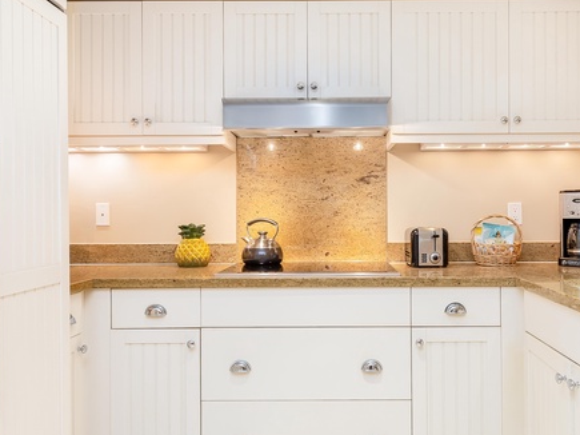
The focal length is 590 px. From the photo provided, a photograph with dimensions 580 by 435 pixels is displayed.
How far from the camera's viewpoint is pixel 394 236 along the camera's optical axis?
3003mm

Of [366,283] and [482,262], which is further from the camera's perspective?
[482,262]

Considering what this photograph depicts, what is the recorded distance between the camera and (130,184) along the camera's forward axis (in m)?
3.08

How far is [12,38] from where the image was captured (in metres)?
1.65

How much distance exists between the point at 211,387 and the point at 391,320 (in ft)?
2.55

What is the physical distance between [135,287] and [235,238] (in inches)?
28.6

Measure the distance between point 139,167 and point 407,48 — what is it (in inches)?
57.5

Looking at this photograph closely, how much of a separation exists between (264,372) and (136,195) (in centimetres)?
121

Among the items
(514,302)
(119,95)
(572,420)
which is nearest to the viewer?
(572,420)

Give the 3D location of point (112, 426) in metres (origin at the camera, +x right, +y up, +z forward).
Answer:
(-0.71, -0.84, 2.45)

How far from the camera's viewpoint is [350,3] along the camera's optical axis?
2.65 metres

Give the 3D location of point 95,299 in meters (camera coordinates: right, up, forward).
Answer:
(-0.78, -0.33, 2.45)

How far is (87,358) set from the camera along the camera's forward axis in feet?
8.00

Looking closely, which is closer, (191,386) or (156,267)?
(191,386)

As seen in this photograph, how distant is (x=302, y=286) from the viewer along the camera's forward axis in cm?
239

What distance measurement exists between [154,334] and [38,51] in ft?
3.85

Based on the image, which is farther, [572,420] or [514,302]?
[514,302]

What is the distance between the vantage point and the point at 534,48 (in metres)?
2.60

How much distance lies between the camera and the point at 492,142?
2.66 metres

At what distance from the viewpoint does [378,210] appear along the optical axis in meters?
3.01

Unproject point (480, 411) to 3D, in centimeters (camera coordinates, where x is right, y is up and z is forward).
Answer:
(78, -79, 234)

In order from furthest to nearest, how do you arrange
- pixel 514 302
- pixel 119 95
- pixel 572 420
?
pixel 119 95 → pixel 514 302 → pixel 572 420

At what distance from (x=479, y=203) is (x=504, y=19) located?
0.90 m
